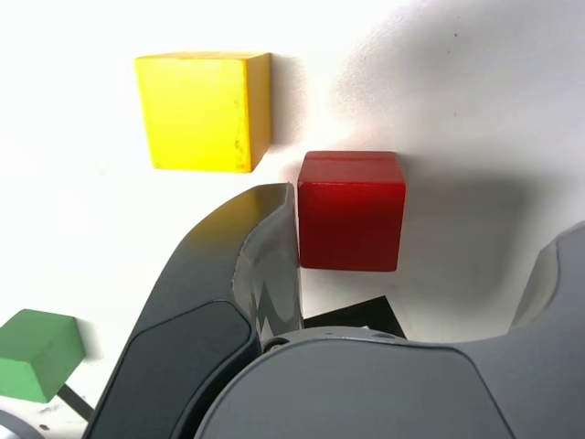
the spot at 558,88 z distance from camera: 5.6 inches.
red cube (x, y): 350,223
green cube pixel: 37,351
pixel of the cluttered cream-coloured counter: No cluttered cream-coloured counter visible.
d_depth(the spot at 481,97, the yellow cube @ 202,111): 0.9 inches.
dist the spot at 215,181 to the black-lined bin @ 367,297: Not in this picture.
